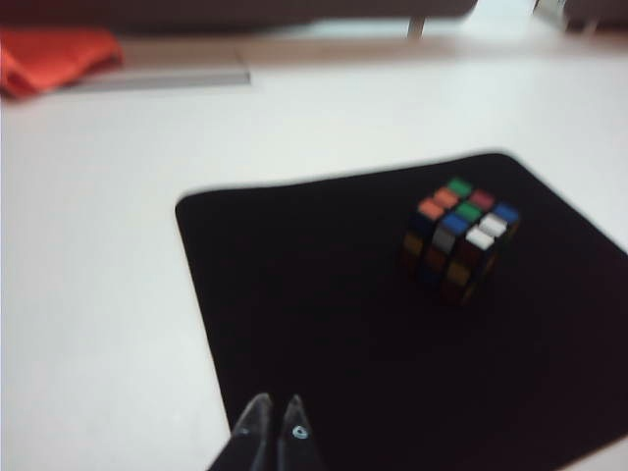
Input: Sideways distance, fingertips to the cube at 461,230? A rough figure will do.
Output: right: 0.10 m
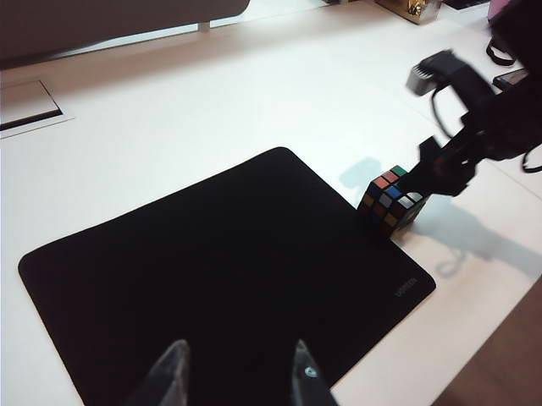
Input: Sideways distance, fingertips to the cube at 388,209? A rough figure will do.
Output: right: 0.14 m
